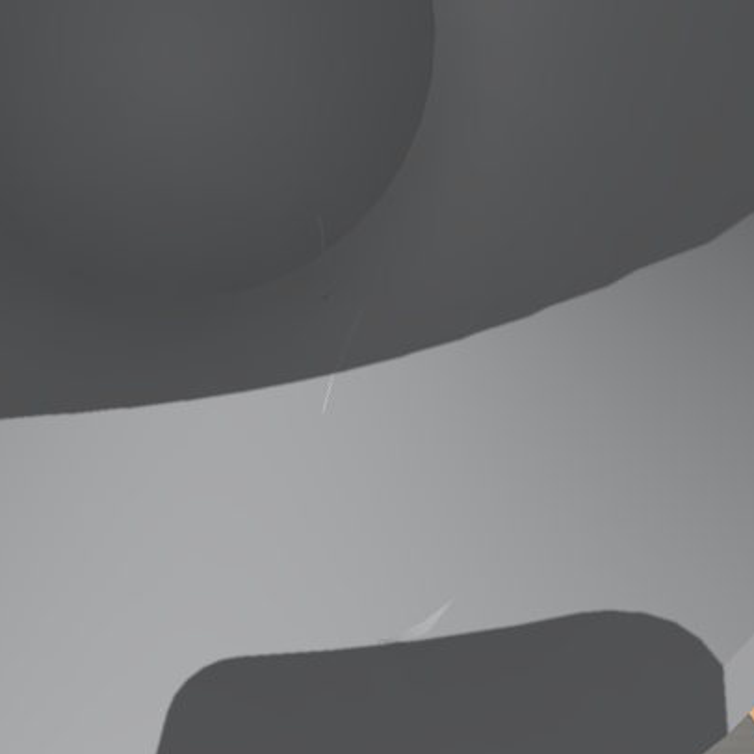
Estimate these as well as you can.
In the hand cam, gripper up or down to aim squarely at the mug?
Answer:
Go up to aim at the mug.
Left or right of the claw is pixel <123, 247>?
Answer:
The answer is left.
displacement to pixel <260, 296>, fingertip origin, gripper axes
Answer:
Should be 0.1 centimetres left, 3.7 centimetres up and 3.3 centimetres forward.
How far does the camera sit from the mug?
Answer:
13.9 centimetres, roughly.
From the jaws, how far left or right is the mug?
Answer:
0.1 centimetres left or so.
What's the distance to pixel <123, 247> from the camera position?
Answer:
Depth: 13.8 centimetres.
